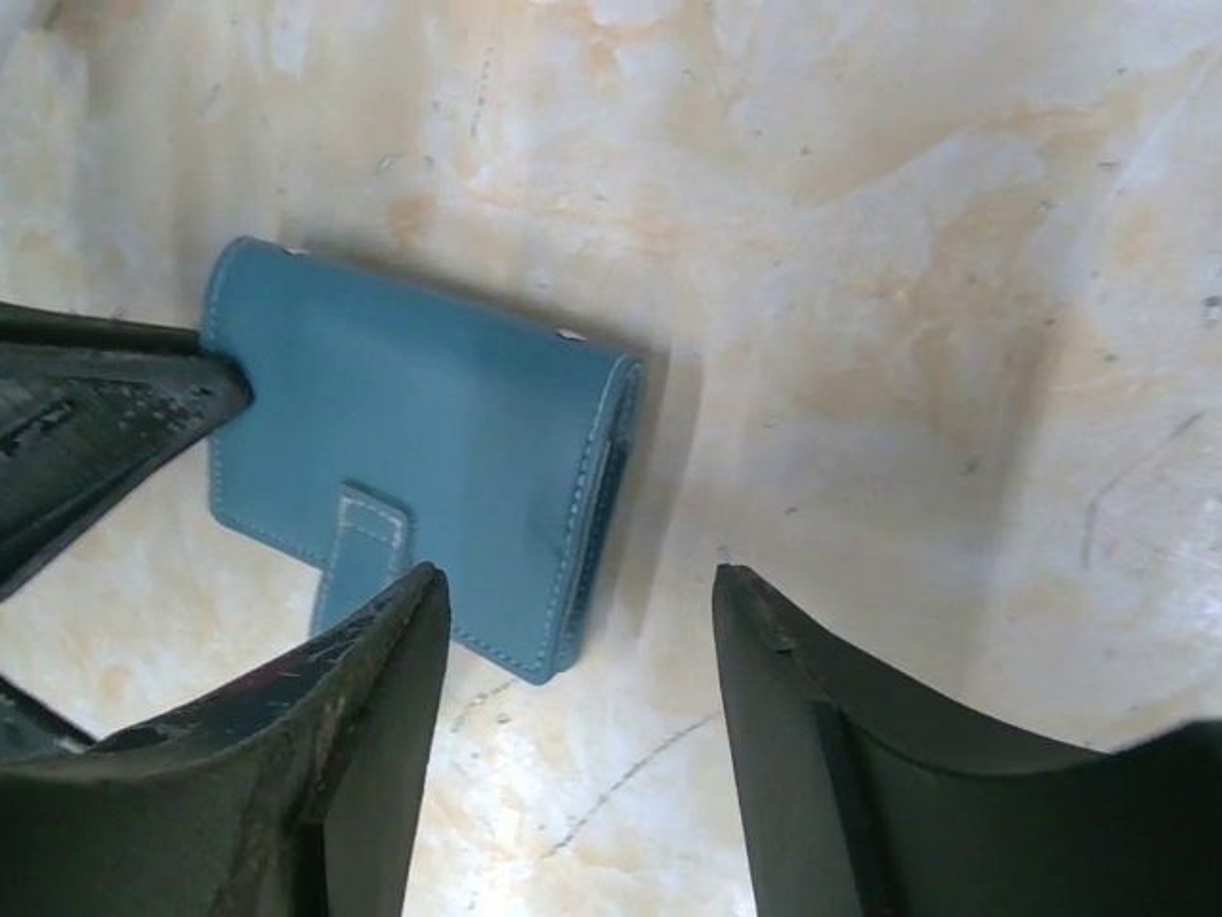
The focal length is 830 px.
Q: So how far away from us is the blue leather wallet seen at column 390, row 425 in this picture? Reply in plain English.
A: The blue leather wallet seen at column 390, row 425 has a depth from the camera of 179mm.
